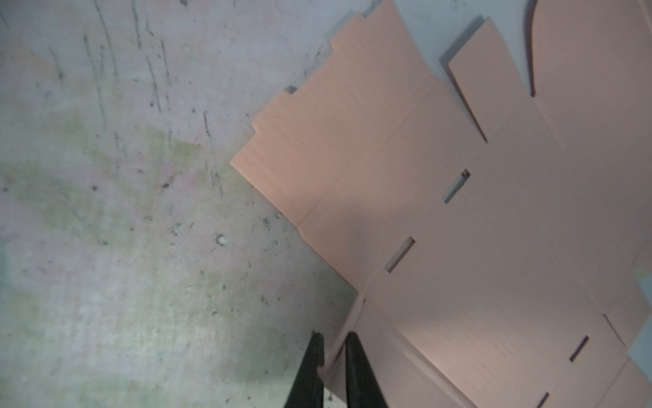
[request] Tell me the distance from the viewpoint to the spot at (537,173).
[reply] around 13.3 centimetres
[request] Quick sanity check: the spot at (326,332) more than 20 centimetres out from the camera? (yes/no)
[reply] no
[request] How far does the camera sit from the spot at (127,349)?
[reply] around 9.2 centimetres
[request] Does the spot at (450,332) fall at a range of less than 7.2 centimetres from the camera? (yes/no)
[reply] no
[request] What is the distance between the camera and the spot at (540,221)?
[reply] around 13.6 centimetres
